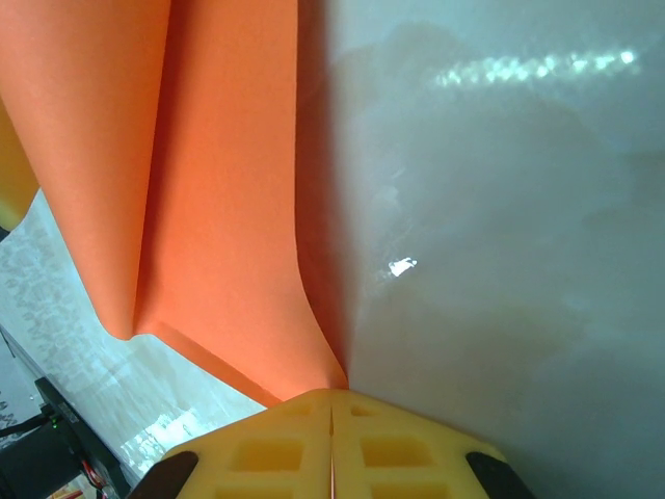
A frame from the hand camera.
How far away from the viewer does the spot at (213, 159) sit?
About 3.2 inches.
How far away from the viewer does the spot at (469, 357) sit?
About 2.5 inches.
How far away from the viewer does the spot at (296, 114) sit?
About 2.6 inches.
How far away from the viewer does the spot at (84, 134) sit?
About 2.8 inches.
